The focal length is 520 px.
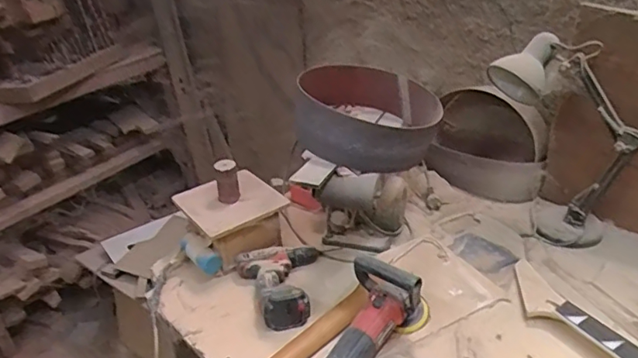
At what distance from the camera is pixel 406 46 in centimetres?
144.9

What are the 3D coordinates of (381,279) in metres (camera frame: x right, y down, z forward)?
(0.113, 0.181, 0.948)

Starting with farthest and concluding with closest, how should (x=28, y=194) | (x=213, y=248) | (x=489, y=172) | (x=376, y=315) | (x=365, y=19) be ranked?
(x=28, y=194), (x=365, y=19), (x=489, y=172), (x=213, y=248), (x=376, y=315)

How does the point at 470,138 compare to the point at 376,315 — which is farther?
the point at 470,138

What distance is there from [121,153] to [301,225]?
110.0 centimetres

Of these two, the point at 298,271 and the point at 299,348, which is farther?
the point at 298,271

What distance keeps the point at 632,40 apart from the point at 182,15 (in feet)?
4.739

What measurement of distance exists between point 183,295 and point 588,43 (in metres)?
0.947

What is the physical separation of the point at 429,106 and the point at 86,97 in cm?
128.2

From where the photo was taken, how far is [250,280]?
1.109 m

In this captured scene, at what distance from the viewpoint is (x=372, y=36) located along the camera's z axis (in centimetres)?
150.0

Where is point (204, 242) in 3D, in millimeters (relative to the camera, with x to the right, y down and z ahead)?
(-249, 139, 1137)

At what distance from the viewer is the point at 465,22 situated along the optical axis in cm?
135.1

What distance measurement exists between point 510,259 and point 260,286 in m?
0.539

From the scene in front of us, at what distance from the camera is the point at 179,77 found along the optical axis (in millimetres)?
2114

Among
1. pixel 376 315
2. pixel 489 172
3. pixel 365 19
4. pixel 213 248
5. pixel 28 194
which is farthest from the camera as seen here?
pixel 28 194

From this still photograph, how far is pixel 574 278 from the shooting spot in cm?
108.6

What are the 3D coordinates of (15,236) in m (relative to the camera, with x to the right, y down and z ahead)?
(-1.044, 0.199, 1.801)

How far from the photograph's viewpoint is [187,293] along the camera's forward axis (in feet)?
3.563

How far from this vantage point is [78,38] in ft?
5.948

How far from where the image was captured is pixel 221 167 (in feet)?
3.657

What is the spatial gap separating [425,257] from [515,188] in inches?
12.84

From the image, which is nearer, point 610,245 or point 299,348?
point 299,348
